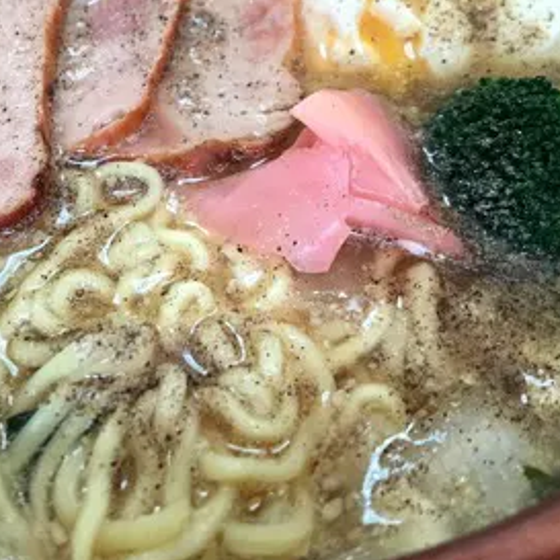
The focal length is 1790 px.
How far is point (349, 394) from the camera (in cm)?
25.1
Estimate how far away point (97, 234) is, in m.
0.268
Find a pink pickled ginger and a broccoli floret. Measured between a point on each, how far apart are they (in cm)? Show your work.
Pink pickled ginger: pixel (327, 189), depth ~ 26.5 cm
Broccoli floret: pixel (544, 167), depth ~ 26.4 cm
Gap across the image ~ 3.2 cm
Depth gap = 26.5 - 26.4 = 0.1 cm
Straight-line distance = sqrt(gap across the image**2 + depth gap**2) = sqrt(3.2**2 + 0.1**2) = 3.2 cm
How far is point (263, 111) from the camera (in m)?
0.281
